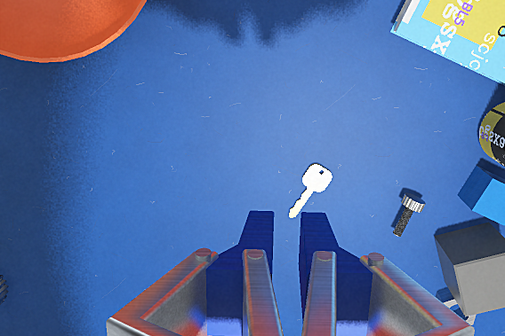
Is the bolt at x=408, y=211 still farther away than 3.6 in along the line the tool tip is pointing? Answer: Yep.
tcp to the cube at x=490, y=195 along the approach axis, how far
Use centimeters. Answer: Still 16.4 cm.
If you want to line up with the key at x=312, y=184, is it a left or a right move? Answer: It's right for the key at x=312, y=184.
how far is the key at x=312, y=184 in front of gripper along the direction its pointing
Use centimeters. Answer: Roughly 19.6 cm ahead of the tips.
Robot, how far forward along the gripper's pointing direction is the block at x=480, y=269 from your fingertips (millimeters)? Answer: 144 mm ahead.
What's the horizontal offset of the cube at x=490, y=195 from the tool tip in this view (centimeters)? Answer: For the cube at x=490, y=195: 16.6 cm to the right.
